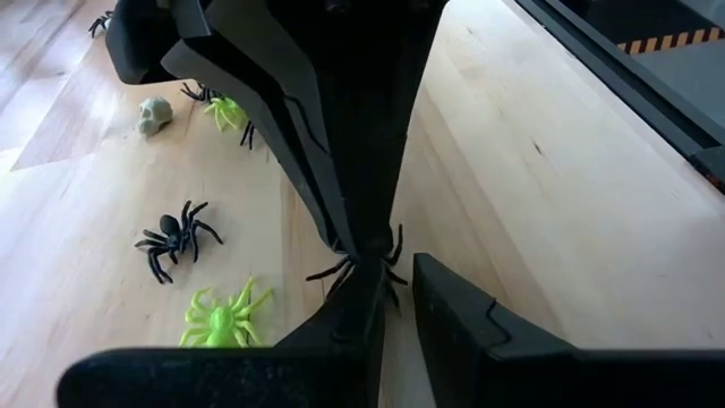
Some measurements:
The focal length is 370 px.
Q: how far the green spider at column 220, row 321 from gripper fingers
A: 5.4cm.
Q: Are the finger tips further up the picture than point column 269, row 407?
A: Yes.
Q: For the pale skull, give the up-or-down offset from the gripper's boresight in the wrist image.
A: Up: 3.8cm.
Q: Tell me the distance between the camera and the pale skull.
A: 17.4cm.
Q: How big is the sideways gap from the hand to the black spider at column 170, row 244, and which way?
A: Left: 7.8cm.
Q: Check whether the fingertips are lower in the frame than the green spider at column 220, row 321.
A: No.
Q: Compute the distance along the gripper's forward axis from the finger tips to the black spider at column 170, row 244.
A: 1.9cm.
